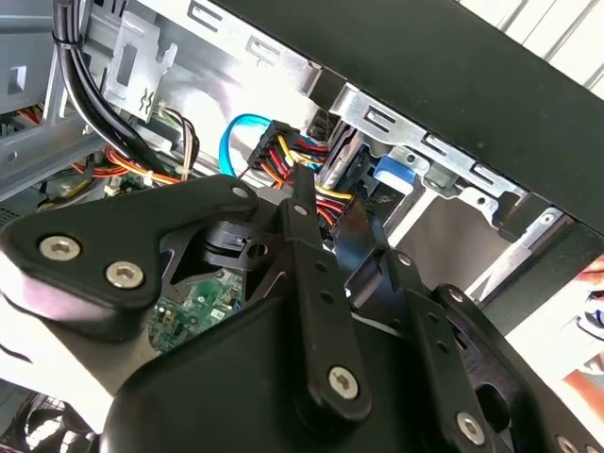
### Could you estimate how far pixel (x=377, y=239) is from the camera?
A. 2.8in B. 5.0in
B. 5.0in

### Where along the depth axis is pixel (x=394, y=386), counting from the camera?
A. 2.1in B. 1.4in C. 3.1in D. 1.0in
C. 3.1in

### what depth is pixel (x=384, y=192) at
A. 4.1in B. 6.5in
B. 6.5in

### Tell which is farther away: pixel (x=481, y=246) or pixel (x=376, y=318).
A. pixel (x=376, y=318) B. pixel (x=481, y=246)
B. pixel (x=481, y=246)

